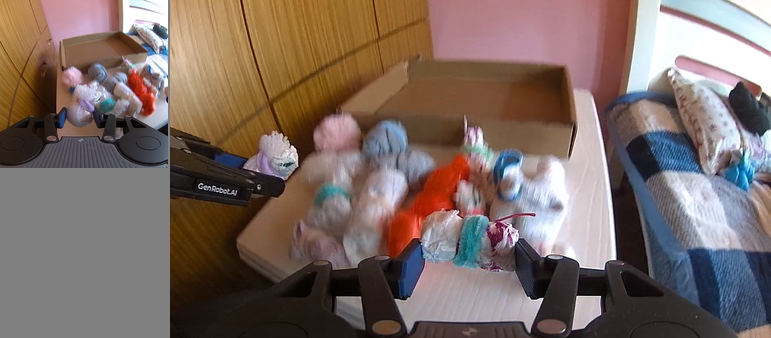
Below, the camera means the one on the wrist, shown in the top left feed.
Query: What is the Euclidean distance between the wooden wardrobe @ [9, 51] and the open cardboard box @ [101, 50]? No need to be exact.
Result: approximately 13 in
Query: What is the Euclidean distance between the point at [11, 21] and the point at [36, 41]? No need to be exact.
Result: approximately 8 in
Query: What is the Euclidean distance between the point at [17, 118] and the point at [142, 56]? No need to be exact.
Result: approximately 17 in
